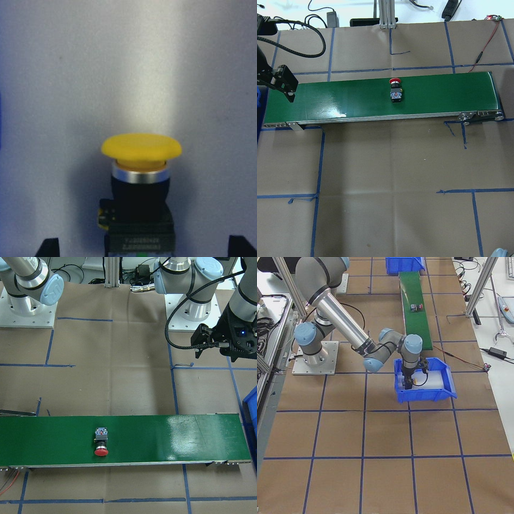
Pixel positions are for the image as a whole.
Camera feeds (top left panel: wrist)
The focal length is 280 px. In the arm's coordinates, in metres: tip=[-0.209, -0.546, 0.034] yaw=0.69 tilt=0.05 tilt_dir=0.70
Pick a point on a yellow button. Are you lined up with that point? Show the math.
Yellow button: at (140, 197)
Going straight down, the gripper lands at: (142, 243)
Offset right in the image ≈ -0.003 m
Offset up in the image ≈ 0.035 m
Image right, in the arm's axes = (cos(yaw), sin(yaw)) = (cos(0.69), sin(0.69)) = (0.771, 0.637)
Image up, in the arm's axes = (-sin(yaw), cos(yaw)) = (-0.637, 0.771)
Move = offset right × image right + offset up × image up = -0.003 × (0.771, 0.637) + 0.035 × (-0.637, 0.771) = (-0.025, 0.025) m
New position = tip + move = (-0.209, -0.546) + (-0.025, 0.025) = (-0.234, -0.521) m
Distance to move = √((-0.025)² + 0.025²) = 0.035 m
Lined up (within 0.02 m)? 0.035 ≥ 0.02, so no
